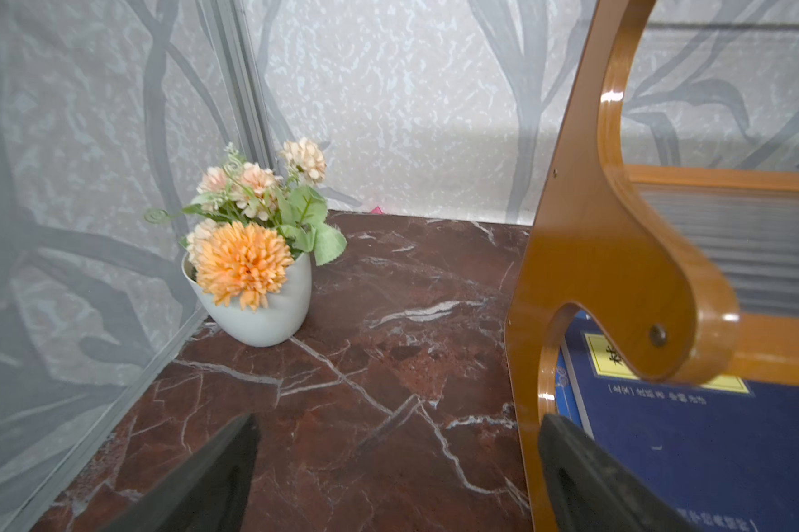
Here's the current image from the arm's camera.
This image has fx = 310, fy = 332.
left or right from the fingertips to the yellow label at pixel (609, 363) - Right
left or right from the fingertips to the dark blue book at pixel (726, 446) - Right
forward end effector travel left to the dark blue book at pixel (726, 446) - 5 cm
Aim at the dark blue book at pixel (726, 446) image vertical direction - Down
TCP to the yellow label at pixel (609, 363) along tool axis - 9 cm
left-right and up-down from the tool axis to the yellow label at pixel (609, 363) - 14 cm right, 7 cm down
